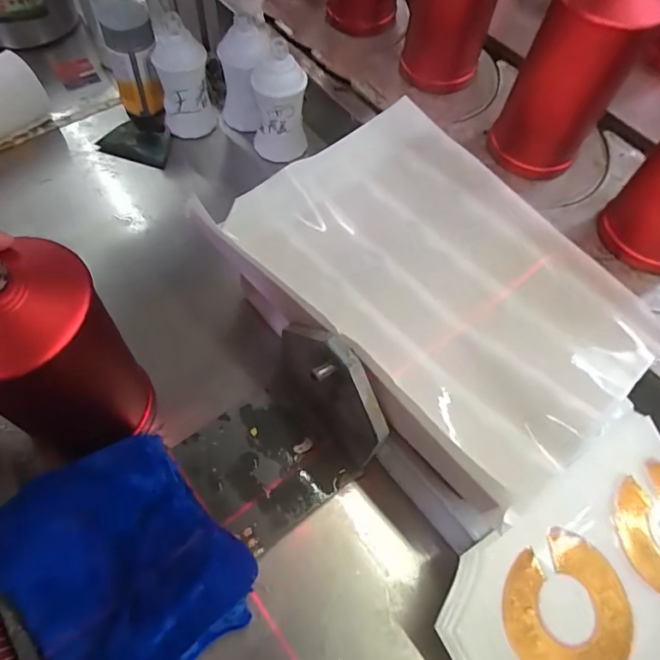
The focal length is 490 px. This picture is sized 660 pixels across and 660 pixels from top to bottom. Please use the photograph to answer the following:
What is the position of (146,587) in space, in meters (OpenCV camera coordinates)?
(-0.112, 0.157, 0.295)

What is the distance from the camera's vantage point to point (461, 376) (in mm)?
372

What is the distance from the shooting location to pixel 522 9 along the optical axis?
0.70 m

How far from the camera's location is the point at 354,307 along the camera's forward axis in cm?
39.6

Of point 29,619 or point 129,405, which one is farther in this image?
point 129,405

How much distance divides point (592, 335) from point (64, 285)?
14.42 inches

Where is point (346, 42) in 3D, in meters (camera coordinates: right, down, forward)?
(0.021, -0.366, 0.613)

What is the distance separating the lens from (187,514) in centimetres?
32.4

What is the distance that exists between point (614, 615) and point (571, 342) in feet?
0.59

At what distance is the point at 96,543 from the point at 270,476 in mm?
123

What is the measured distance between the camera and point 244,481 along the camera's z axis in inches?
14.20

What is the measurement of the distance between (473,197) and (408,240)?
8.0 centimetres

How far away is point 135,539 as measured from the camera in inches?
12.12

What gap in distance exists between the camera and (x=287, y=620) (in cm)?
33.2

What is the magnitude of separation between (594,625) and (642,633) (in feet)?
0.13

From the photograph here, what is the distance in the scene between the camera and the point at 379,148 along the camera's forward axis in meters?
0.46

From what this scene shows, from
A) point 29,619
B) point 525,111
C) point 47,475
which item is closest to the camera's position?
point 29,619

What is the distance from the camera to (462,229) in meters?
0.42

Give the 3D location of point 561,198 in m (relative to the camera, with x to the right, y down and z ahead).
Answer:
(0.234, -0.134, 0.507)

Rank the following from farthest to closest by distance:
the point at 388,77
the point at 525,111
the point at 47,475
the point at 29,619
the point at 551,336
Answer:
1. the point at 388,77
2. the point at 525,111
3. the point at 551,336
4. the point at 47,475
5. the point at 29,619

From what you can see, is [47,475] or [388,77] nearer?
[47,475]

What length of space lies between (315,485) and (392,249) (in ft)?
0.65
